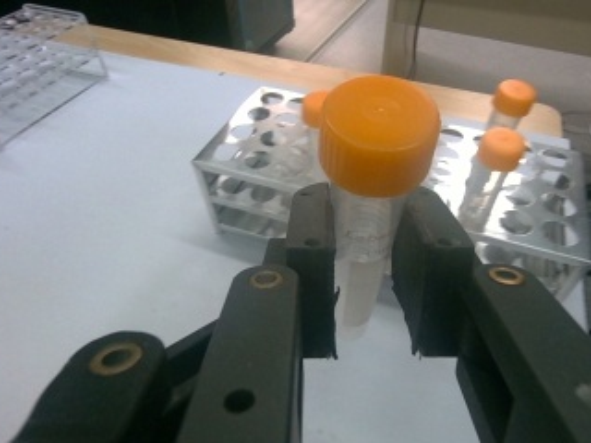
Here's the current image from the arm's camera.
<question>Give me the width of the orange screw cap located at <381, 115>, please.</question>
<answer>Around 1.7cm</answer>
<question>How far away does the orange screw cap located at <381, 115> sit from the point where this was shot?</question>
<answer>Around 6.1cm</answer>
